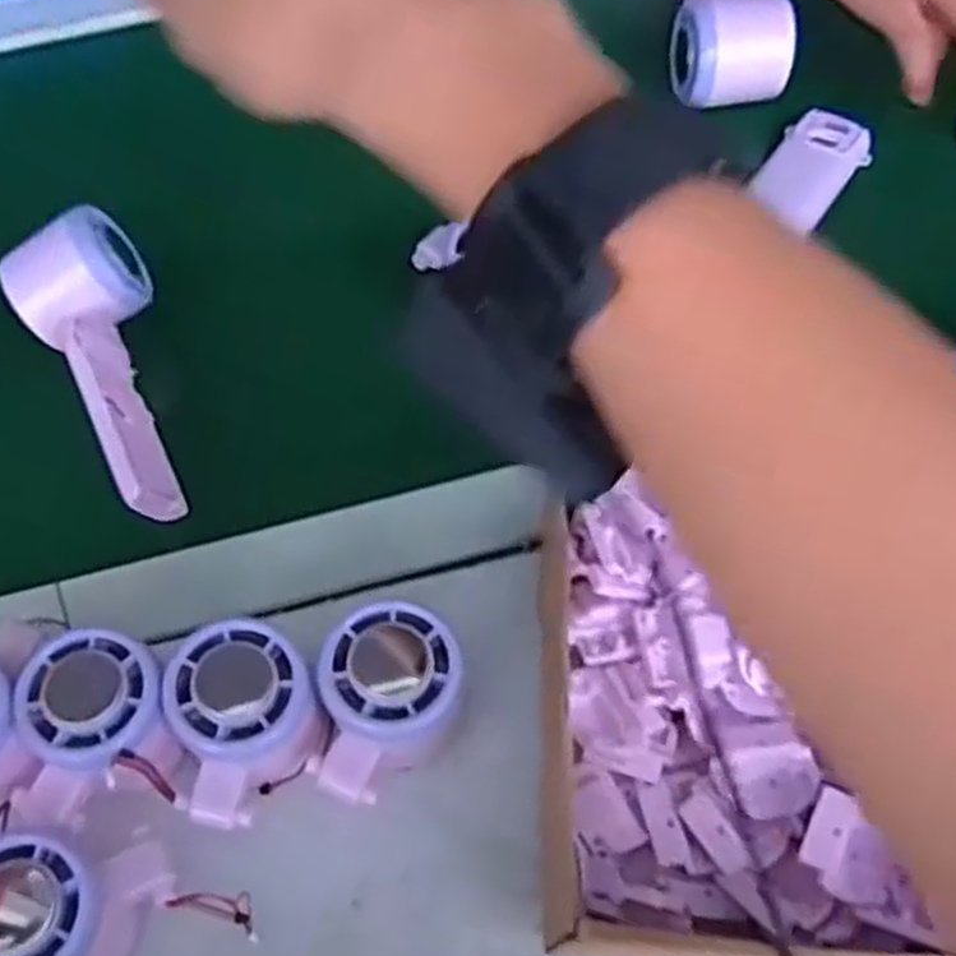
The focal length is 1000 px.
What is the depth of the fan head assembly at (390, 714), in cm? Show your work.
Endpoints: (375, 603), (373, 802)
Actual span ≈ 7.9 cm
Span in the image = √((375 - 373)² + (802 - 603)²) = 199 px
Distance = focal length × actual span / span in the image = 1000 × 7.9 / 199 = 39.7 cm
